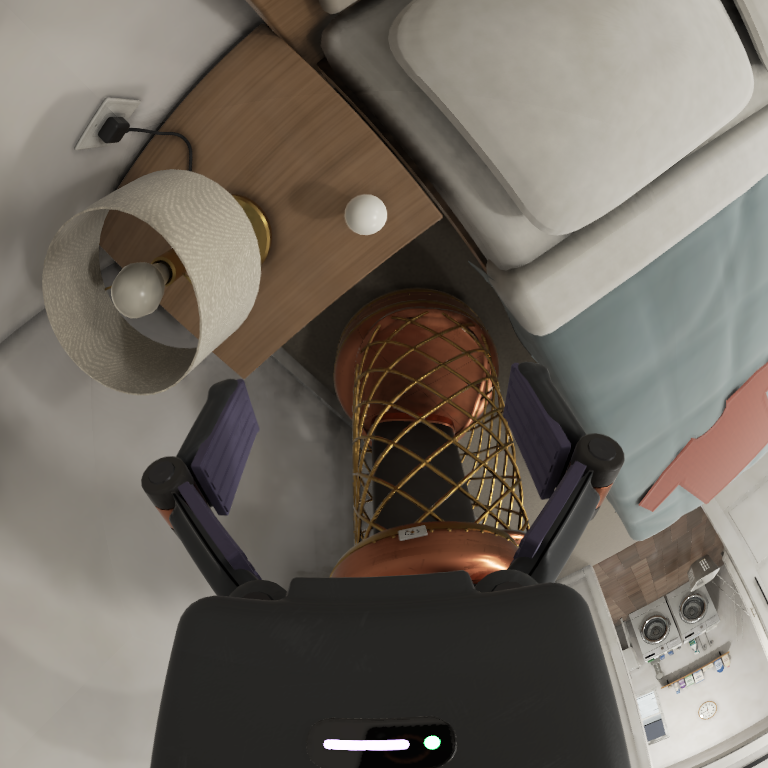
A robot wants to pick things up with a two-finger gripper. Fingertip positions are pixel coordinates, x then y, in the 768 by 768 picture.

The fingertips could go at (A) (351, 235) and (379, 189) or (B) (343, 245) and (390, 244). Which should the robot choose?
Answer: A

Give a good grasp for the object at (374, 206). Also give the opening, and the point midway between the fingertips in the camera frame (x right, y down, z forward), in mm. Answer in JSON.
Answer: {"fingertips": [[337, 211], [393, 215]], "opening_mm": 78, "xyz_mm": [-26, -239, 484]}

